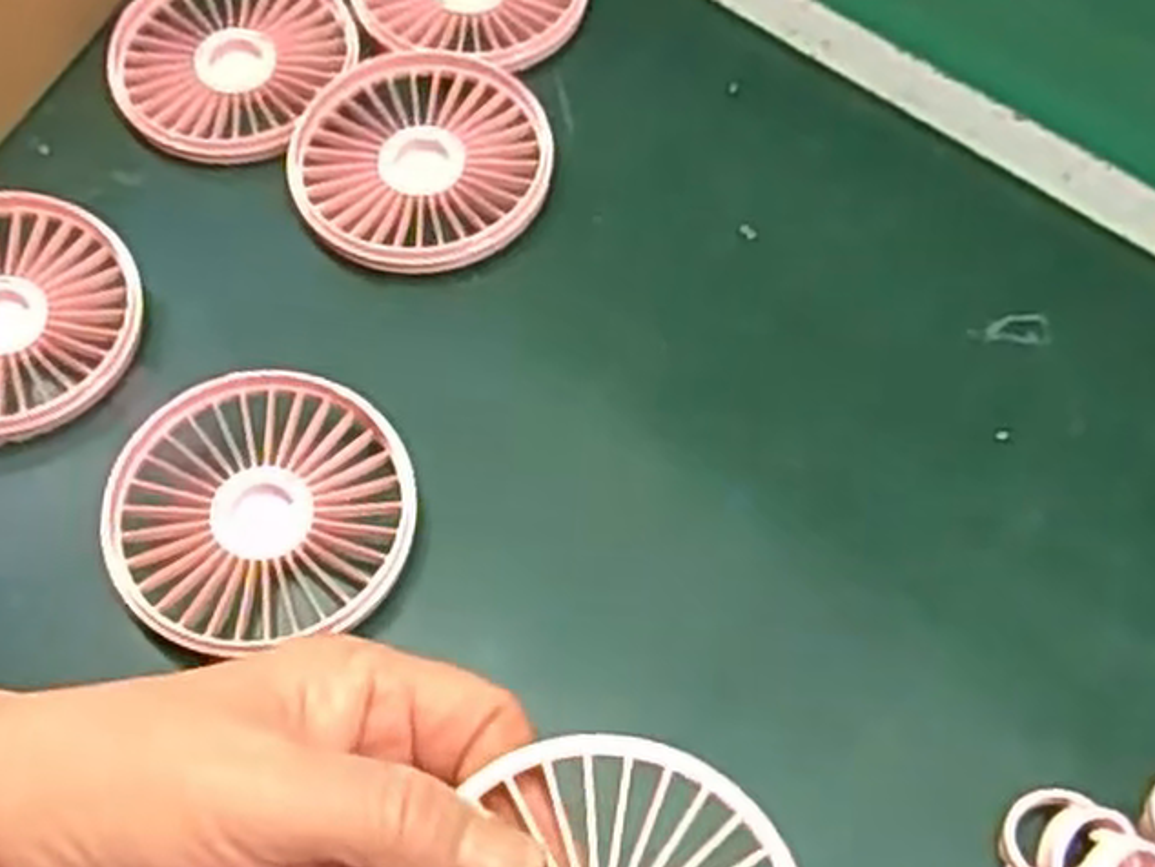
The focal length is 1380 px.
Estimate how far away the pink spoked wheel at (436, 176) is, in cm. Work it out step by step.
Endpoints: (285, 163), (554, 163)
True span ≈ 9.1 cm
Span in pixels = 554 − 285 = 269 px
Distance = focal length × true span / span in pixels = 1380 × 9.1 / 269 = 46.7 cm
